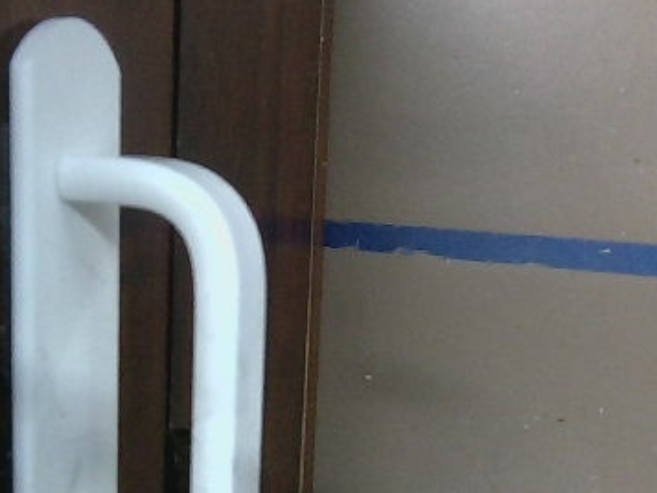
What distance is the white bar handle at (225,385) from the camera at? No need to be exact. 5in
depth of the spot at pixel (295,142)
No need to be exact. 10in
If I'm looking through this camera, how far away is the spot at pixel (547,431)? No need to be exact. 11in
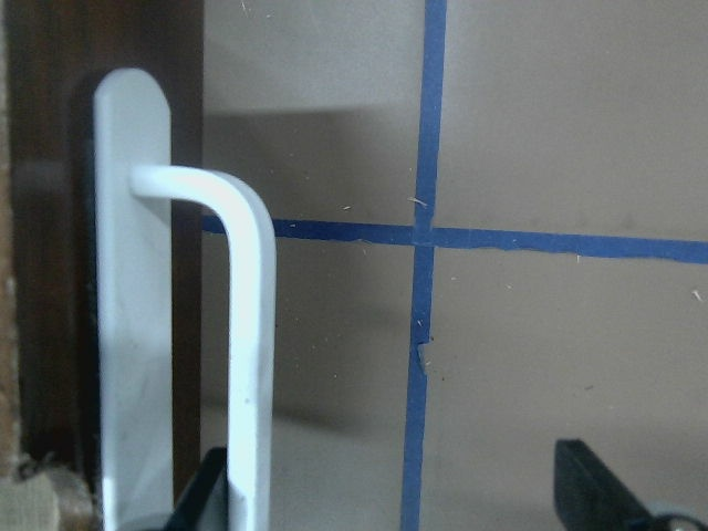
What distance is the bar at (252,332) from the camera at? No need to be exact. 5in
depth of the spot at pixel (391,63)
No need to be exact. 10in
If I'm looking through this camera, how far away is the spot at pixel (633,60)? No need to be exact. 9in
